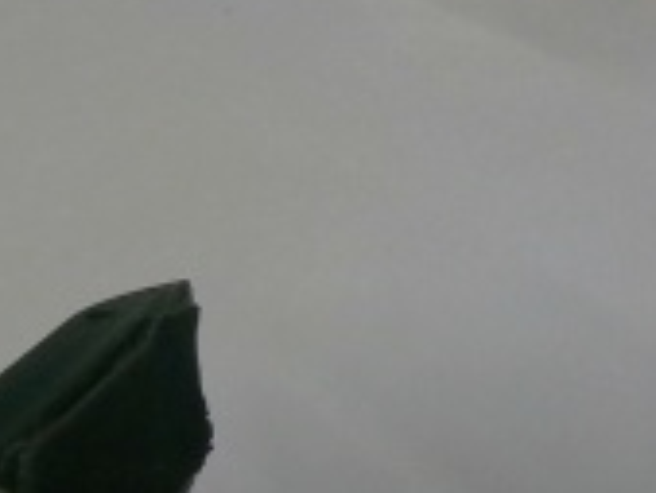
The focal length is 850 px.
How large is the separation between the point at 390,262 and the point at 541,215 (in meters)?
0.039

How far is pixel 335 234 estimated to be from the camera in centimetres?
20.3

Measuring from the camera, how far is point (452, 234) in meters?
0.199

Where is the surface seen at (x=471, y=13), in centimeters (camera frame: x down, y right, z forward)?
(-7.3, 4.6, 26.6)

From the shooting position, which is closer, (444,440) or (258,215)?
(444,440)

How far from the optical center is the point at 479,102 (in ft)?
0.766

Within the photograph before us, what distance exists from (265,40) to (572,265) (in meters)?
0.127

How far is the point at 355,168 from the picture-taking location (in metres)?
0.220

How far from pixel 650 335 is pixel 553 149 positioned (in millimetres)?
64

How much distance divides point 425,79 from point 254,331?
0.098 metres

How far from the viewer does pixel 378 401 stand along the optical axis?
169 millimetres

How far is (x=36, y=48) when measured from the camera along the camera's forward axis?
0.904 ft

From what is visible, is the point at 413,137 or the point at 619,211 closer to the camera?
the point at 619,211

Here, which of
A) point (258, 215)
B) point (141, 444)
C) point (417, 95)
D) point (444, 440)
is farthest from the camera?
point (417, 95)

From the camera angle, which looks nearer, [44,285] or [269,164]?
[44,285]

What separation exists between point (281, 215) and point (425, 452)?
0.247ft

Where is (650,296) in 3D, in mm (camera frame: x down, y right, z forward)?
(11, 71, 177)

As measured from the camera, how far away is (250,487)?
160 millimetres

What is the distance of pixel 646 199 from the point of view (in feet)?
0.652

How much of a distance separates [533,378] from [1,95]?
176 millimetres

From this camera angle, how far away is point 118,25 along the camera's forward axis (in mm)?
281

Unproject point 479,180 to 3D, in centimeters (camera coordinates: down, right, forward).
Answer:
(-1.7, 3.9, 21.1)

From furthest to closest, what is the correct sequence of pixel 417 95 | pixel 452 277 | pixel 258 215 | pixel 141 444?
pixel 417 95 > pixel 258 215 > pixel 452 277 > pixel 141 444
